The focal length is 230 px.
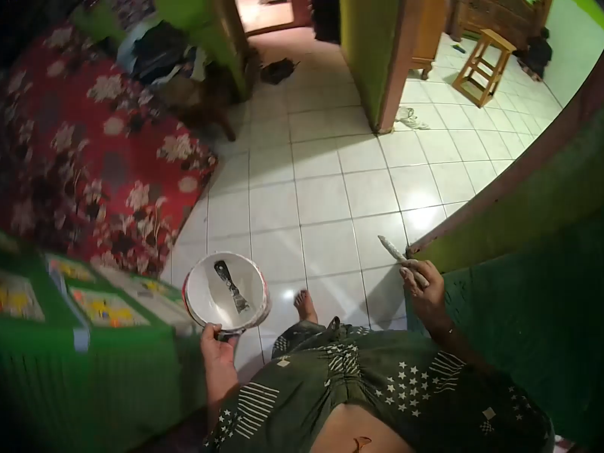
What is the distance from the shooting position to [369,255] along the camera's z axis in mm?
1201

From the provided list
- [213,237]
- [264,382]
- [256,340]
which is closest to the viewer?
[264,382]

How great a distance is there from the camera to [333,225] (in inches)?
50.43

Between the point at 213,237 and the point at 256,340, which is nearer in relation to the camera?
the point at 256,340

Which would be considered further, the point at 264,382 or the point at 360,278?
the point at 360,278

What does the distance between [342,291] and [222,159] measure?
1.134 metres

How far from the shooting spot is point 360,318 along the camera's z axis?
1.098 meters

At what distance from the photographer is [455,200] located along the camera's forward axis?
3.924 ft

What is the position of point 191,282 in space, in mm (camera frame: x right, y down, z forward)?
(-248, 126, 470)

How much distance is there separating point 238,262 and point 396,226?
3.037 feet

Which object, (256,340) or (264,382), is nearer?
(264,382)

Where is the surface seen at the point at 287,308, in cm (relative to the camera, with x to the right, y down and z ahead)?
(-8.0, 42.2, 114.2)

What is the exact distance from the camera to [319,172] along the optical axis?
1370 millimetres

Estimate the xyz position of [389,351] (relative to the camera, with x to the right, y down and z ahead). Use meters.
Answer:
(0.103, 0.151, 0.236)

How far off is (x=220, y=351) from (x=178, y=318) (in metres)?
0.444

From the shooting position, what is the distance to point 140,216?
3.518 ft

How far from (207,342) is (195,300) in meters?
0.128

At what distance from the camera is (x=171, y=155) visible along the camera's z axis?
1.134 m

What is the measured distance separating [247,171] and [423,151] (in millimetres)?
1156

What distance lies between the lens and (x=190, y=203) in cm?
132.6

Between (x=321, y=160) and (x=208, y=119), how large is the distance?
2.797 feet

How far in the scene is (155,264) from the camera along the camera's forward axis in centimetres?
118.2

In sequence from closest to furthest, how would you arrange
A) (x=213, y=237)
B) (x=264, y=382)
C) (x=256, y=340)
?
1. (x=264, y=382)
2. (x=256, y=340)
3. (x=213, y=237)
